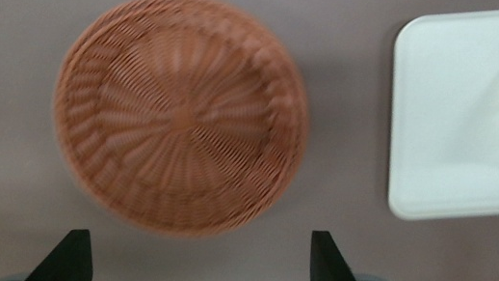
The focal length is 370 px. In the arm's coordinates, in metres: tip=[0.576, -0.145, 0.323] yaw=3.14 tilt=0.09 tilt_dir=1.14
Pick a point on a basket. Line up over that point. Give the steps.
Basket: pixel (178, 115)
Going straight down, the gripper lands at: (230, 95)
Offset right in the picture ≈ -0.066 m
Offset up in the picture ≈ -0.025 m
Picture right, in the arm's axes = (cos(yaw), sin(yaw)) = (cos(3.14), sin(3.14)) = (-1.000, 0.002)
Picture up, in the arm's axes = (-sin(yaw), cos(yaw)) = (-0.002, -1.000)
Move = offset right × picture right + offset up × picture up = -0.066 × (-1.000, 0.002) + (-0.025) × (-0.002, -1.000) = (0.066, 0.025) m
Goal = tip + move = (0.576, -0.145) + (0.066, 0.025) = (0.642, -0.120) m
Length of the move = √(0.066² + 0.025²) = 0.071 m
Already lined up (within 0.02 m)? 0.071 ≥ 0.02, so no
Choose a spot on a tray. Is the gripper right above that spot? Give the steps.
Tray: pixel (451, 121)
Going straight down, the gripper lands at: (230, 95)
Offset right in the picture ≈ 0.282 m
Offset up in the picture ≈ -0.038 m
Picture right, in the arm's axes = (cos(yaw), sin(yaw)) = (cos(3.14), sin(3.14)) = (-1.000, 0.002)
Picture up, in the arm's axes = (-sin(yaw), cos(yaw)) = (-0.002, -1.000)
Move = offset right × picture right + offset up × picture up = 0.282 × (-1.000, 0.002) + (-0.038) × (-0.002, -1.000) = (-0.282, 0.039) m
Goal = tip + move = (0.576, -0.145) + (-0.282, 0.039) = (0.294, -0.106) m
Length of the move = √((-0.282)² + 0.039²) = 0.285 m
Lined up (within 0.02 m)? 0.285 ≥ 0.02, so no
